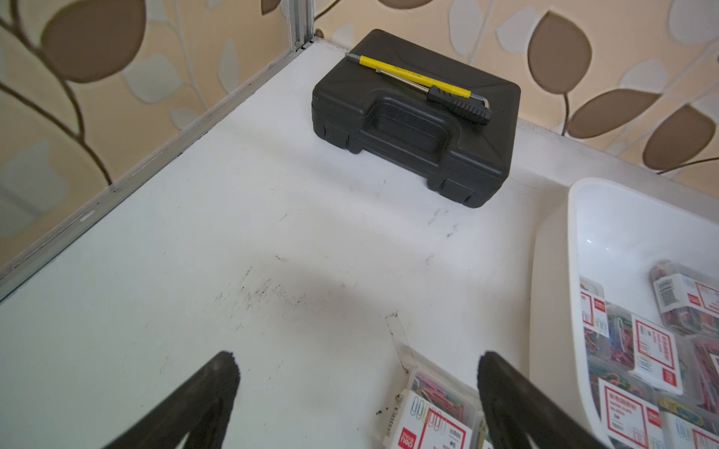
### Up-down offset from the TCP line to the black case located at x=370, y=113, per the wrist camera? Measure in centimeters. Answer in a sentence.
Move 6.5 cm up.

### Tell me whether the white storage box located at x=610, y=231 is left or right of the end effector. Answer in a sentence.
The answer is right.

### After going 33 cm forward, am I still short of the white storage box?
no

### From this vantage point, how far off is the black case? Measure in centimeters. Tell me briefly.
Depth: 28.4 cm.

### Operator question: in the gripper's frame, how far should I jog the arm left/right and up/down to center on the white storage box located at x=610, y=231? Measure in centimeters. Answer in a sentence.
It's 28.1 cm right and 4.5 cm down.

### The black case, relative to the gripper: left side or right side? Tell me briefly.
Right!

